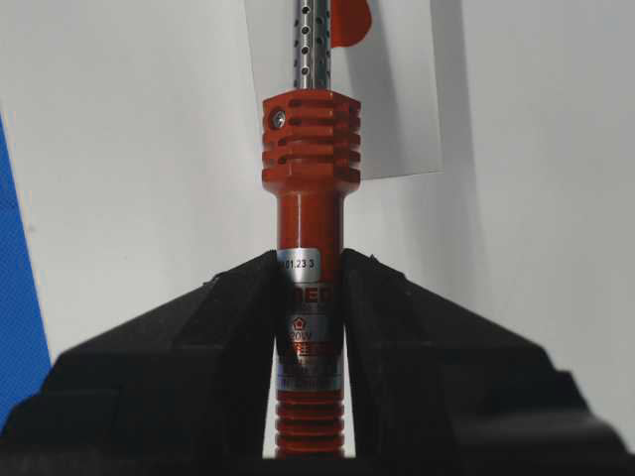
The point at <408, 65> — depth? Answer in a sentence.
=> The point at <408, 65> has a depth from the camera of 19.7 cm.
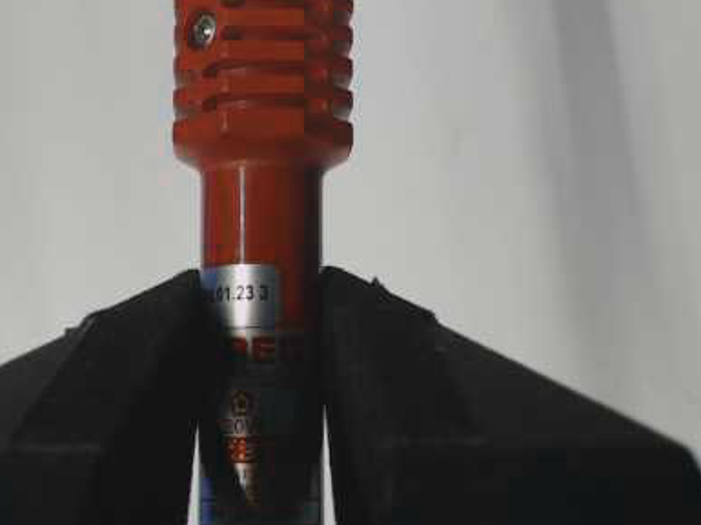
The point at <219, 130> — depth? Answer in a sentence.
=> The point at <219, 130> has a depth from the camera of 15.1 cm.
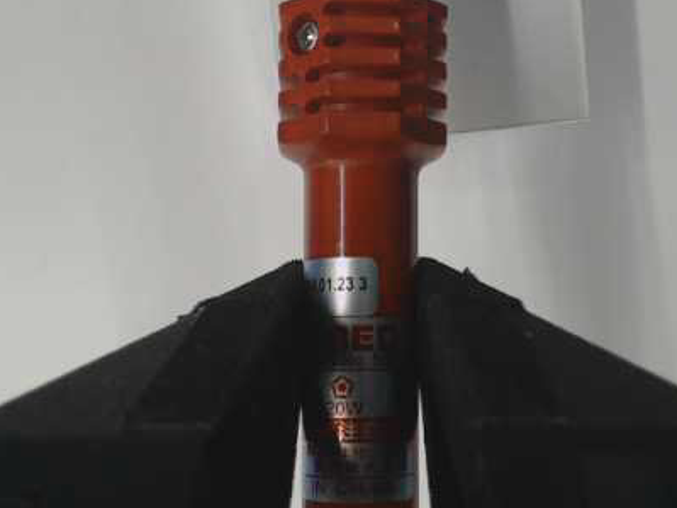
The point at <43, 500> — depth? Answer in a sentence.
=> The point at <43, 500> has a depth from the camera of 7.7 cm.
